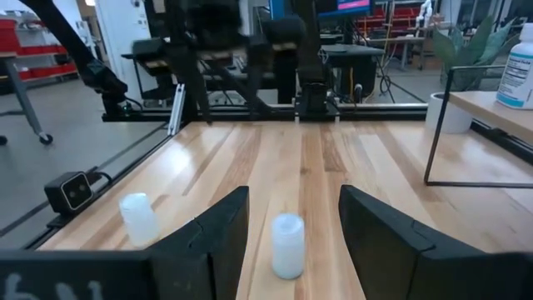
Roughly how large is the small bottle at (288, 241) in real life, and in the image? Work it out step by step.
Physical span ≈ 6.6 cm
Opposite edges: (288, 213), (288, 278)
Span in the image = 278 - 213 = 65 px
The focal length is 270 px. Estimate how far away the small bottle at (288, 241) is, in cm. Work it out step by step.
Depth = focal length · physical span / span in the image = 270 · 6.6 / 65 = 27.4 cm
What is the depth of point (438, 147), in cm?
56.1
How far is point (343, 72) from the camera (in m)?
1.350
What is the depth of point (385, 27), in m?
3.927
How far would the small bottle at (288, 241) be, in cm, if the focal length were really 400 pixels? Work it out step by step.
Depth = focal length · physical span / span in the image = 400 · 6.6 / 65 = 40.6 cm
